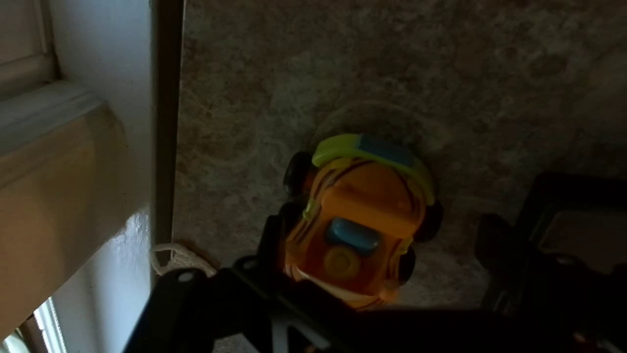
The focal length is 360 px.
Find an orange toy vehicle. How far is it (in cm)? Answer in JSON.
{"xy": [364, 209], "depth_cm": 17.6}
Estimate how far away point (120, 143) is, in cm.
32.9
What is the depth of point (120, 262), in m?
0.422
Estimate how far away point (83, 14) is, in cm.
27.0
